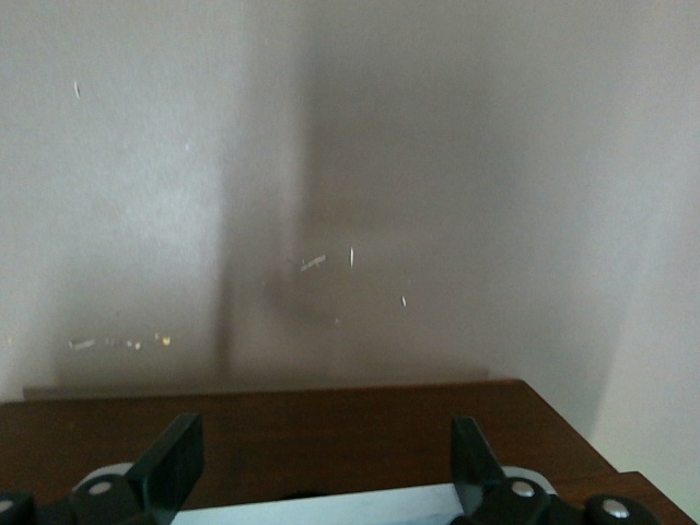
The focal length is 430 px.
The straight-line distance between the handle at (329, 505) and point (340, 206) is 16.4 centimetres.
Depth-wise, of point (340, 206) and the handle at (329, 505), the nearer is the handle at (329, 505).
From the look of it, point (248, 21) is 21.7 centimetres from the camera.
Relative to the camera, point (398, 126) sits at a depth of 24.8 centimetres.
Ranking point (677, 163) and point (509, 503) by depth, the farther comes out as point (677, 163).
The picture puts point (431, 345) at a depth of 29.5 centimetres.
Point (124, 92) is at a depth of 21.5 centimetres.
